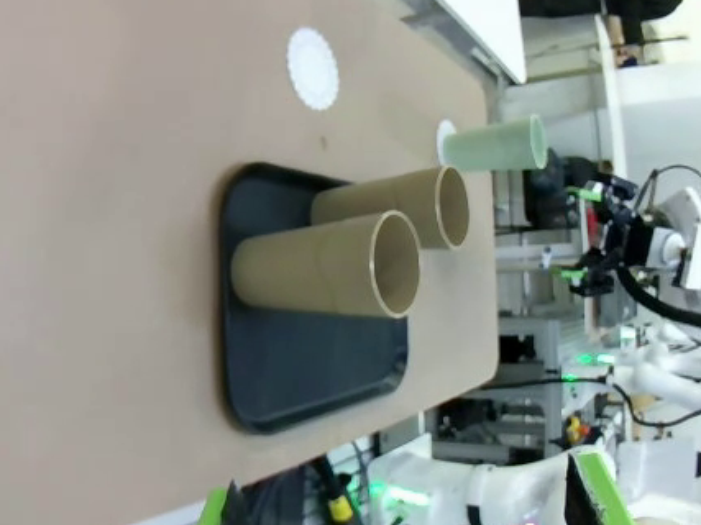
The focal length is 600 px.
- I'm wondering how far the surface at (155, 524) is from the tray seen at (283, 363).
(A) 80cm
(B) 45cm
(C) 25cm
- C
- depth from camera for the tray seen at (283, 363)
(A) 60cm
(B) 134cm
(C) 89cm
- A
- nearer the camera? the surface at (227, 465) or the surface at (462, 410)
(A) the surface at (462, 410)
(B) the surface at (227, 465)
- B
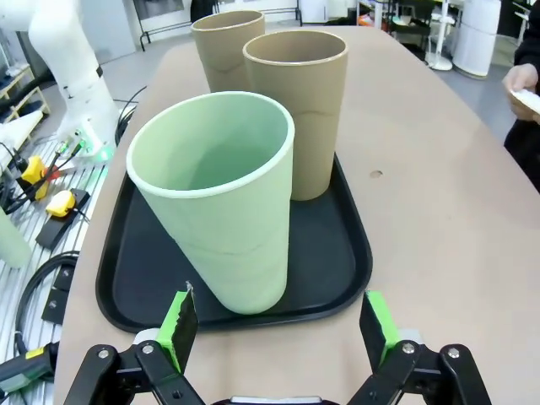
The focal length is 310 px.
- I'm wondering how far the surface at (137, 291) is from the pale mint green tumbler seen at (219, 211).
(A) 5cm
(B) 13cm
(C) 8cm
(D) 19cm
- D
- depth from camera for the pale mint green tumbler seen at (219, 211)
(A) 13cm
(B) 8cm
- A
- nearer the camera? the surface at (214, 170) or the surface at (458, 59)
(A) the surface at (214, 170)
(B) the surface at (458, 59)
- A
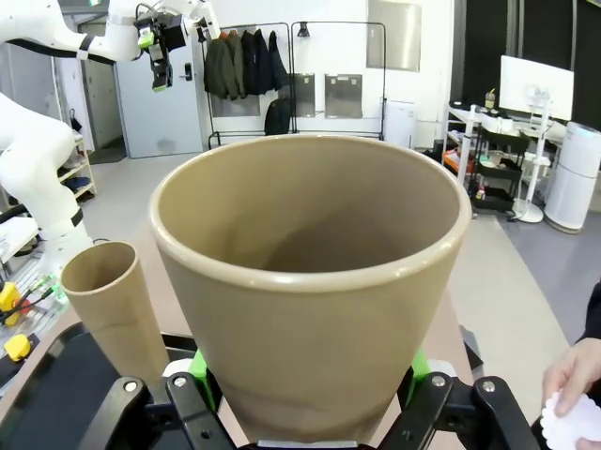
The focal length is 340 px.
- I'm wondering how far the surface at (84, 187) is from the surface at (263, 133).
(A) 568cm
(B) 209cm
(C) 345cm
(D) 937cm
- B
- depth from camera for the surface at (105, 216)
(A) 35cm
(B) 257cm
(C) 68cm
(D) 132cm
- B
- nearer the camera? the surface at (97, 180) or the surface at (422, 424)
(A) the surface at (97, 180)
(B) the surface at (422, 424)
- B
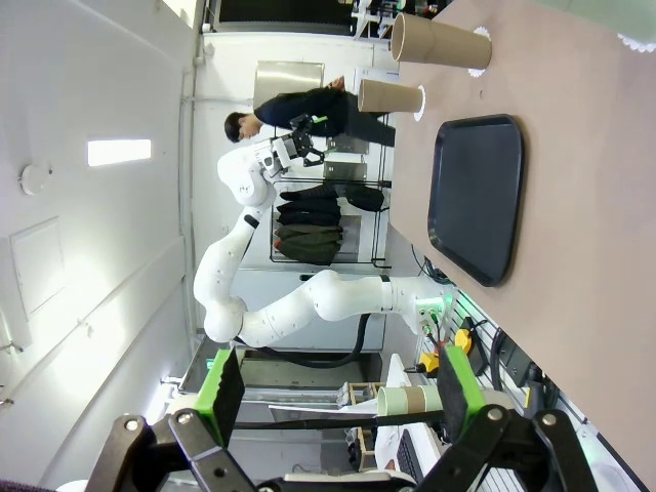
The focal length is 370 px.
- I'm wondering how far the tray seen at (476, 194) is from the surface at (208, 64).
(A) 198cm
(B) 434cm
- B
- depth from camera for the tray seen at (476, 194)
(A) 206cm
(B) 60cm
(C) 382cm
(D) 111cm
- B
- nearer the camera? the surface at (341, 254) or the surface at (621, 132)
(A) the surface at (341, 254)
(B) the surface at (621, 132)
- B
